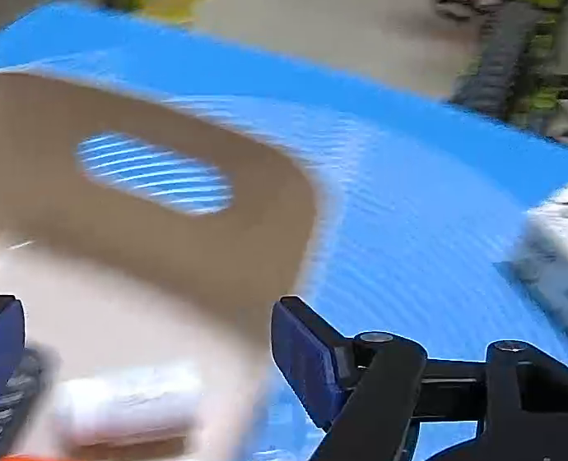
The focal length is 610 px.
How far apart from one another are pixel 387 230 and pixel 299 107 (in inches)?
5.73

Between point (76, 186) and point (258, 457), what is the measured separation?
0.585ft

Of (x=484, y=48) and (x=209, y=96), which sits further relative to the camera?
(x=484, y=48)

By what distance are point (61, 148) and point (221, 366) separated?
5.81 inches

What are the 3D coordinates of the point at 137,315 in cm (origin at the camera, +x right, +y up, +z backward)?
(-8.2, -4.9, -34.0)

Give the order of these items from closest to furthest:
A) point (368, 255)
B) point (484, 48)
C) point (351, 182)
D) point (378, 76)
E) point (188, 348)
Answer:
point (188, 348)
point (368, 255)
point (351, 182)
point (484, 48)
point (378, 76)

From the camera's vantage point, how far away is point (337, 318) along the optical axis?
365 millimetres

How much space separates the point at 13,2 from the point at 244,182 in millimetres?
835

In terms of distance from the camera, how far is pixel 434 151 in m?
0.49

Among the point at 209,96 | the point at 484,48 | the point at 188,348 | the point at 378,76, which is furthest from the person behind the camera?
the point at 378,76

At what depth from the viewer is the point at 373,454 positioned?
2.79 inches

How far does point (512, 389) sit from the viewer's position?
84 mm

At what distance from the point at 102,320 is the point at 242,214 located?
0.338 ft

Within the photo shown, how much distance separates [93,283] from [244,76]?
0.26 meters

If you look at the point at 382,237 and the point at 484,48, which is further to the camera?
the point at 484,48

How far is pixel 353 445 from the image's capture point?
0.237 feet

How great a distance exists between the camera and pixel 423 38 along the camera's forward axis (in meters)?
1.62

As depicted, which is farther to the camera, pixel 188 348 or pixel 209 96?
pixel 209 96

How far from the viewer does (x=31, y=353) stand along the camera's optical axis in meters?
0.29

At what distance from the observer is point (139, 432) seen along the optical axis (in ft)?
0.87

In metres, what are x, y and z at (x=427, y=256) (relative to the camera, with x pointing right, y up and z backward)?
(0.098, -0.019, -0.411)

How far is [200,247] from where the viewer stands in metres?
0.33

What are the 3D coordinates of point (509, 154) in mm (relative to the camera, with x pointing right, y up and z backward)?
(197, 60, -505)
